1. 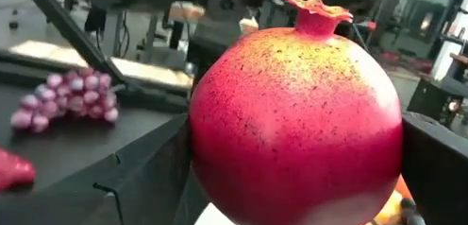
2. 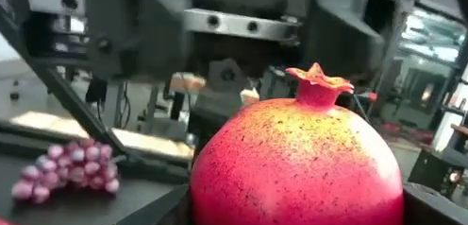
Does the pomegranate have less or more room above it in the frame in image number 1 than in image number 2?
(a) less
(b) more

(a) less

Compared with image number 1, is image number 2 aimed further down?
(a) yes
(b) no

(b) no

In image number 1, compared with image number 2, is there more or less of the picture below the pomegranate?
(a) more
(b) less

(a) more

